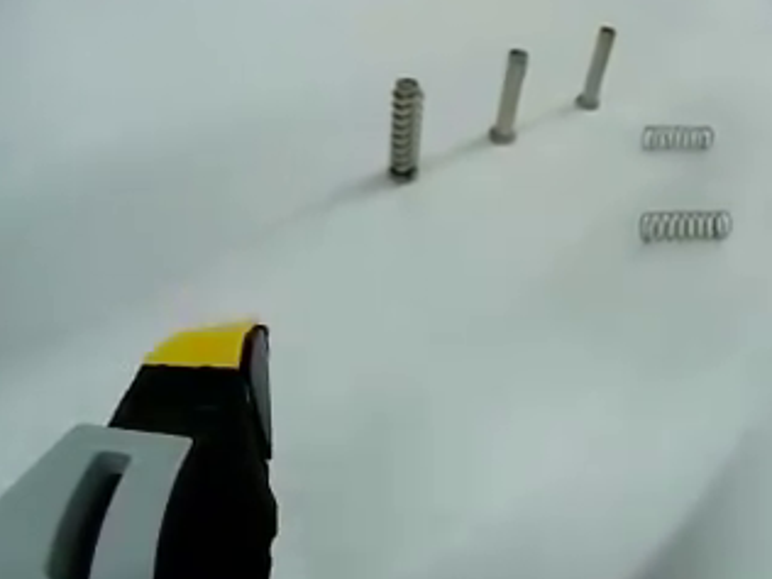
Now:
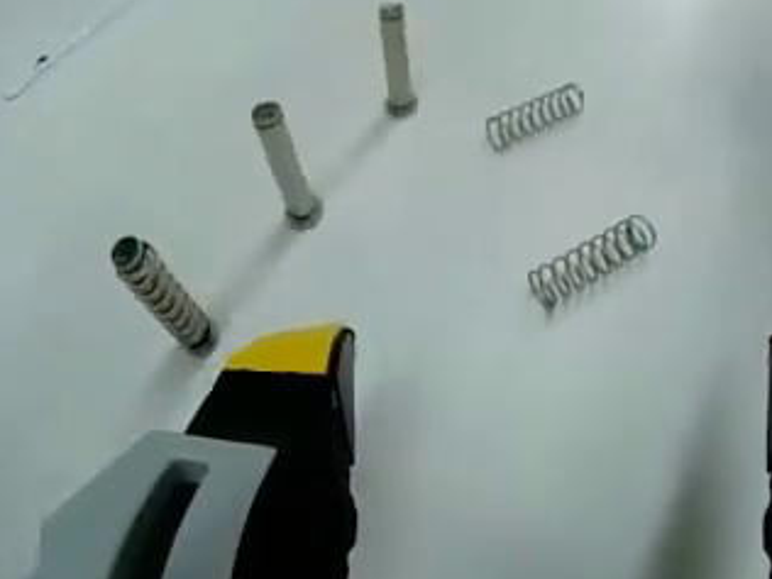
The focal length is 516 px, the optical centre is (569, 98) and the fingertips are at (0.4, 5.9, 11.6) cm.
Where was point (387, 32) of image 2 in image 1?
[600, 45]
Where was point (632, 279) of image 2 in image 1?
[707, 248]
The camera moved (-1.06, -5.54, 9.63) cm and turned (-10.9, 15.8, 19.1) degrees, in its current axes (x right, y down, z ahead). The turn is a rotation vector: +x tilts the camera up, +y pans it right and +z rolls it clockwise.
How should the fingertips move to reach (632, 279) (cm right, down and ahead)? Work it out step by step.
Same point in image 1: (707, 248)
Lens distortion: small
Without the rotation = (707, 248) rotated by (10.9, -15.8, -19.1) degrees = (584, 117)
Parallax in y = 117 - 279 = -162 px
Pixels from centre = 117 - 98 = 19 px
Depth = (focal length × move down - pixels from centre × move ahead) / parallax = (516 × (-5.54) - 19 × 9.63) / (-162) = (-2858.64 - 182.97) / (-162) = -3041.61 / (-162) = 18.8 cm
Right of the camera ≈ 2.4 cm
Down from the camera ≈ 6.9 cm
From the fingertips = (right, down, depth) - fingertips = (2.4, 6.9, 18.8) - (0.4, 5.9, 11.6) = (2.0, 1.0, 7.2) cm
If I closed now, would that point be between the fingertips? no
